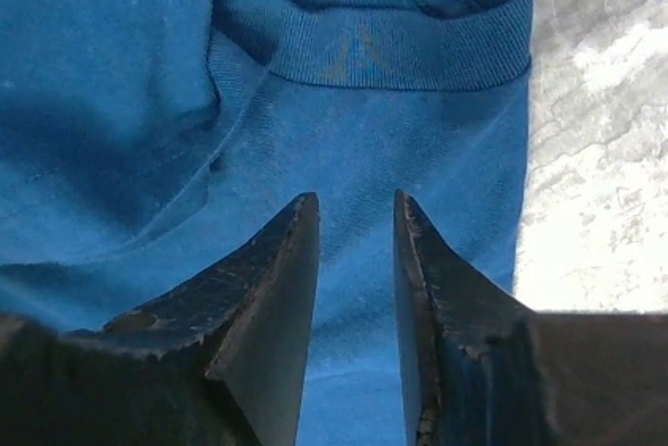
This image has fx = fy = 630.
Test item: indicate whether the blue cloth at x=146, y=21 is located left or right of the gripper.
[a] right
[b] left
[b] left
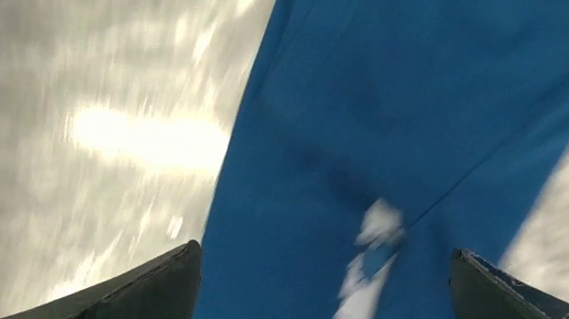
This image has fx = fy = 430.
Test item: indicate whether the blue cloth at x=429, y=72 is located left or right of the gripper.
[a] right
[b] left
[a] right
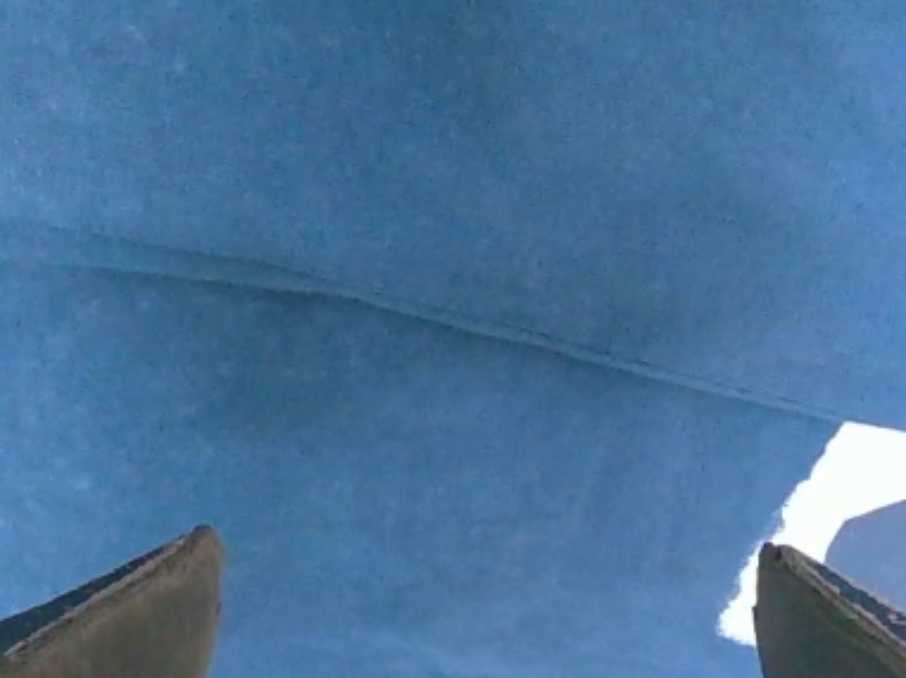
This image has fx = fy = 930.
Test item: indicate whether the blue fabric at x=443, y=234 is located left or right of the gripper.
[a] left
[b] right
[a] left
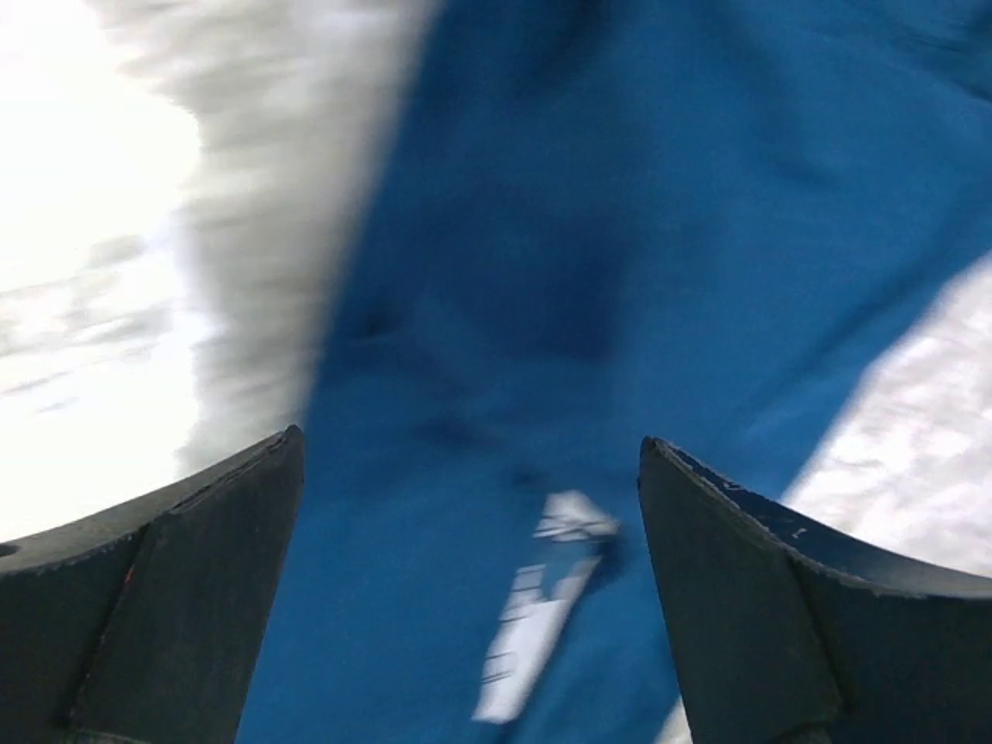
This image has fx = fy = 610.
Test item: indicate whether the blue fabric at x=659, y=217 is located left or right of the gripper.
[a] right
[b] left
[a] right
